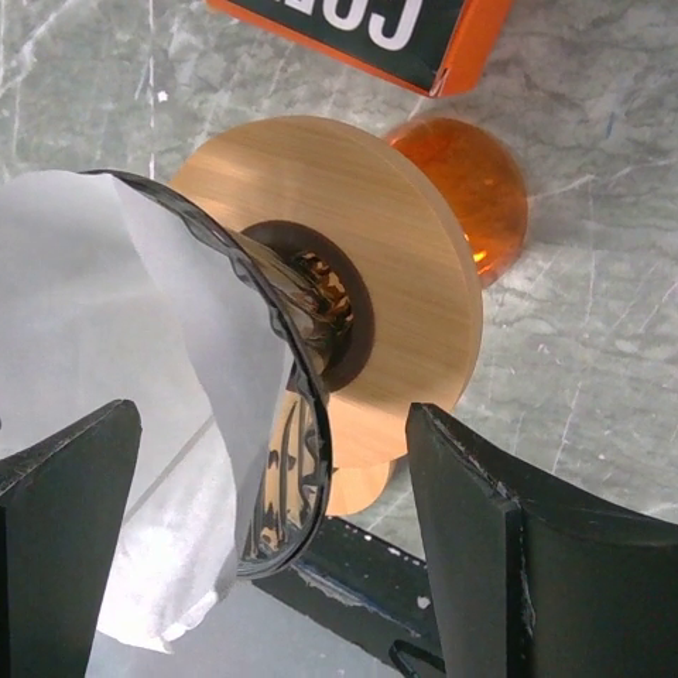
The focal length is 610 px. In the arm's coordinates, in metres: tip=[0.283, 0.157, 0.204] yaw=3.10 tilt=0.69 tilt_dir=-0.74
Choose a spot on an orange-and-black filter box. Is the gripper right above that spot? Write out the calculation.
Orange-and-black filter box: pixel (415, 41)
Going straight down, the gripper lands at: (370, 334)
Error right in the image ≈ -0.028 m (as if seen from straight overhead; perspective puts the point's pixel right of the landing spot)
Error up in the image ≈ 0.082 m
Image right, in the arm's axes = (cos(yaw), sin(yaw)) = (cos(3.10), sin(3.10)) = (-0.999, 0.042)
Image up, in the arm's axes = (-sin(yaw), cos(yaw)) = (-0.042, -0.999)
Move = error right × image right + error up × image up = -0.028 × (-0.999, 0.042) + 0.082 × (-0.042, -0.999) = (0.025, -0.083) m
Goal = tip + move = (0.283, 0.157) + (0.025, -0.083) = (0.308, 0.074) m
Length of the move = √(0.025² + (-0.083)²) = 0.087 m
Lined up (within 0.02 m)? 0.087 ≥ 0.02, so no
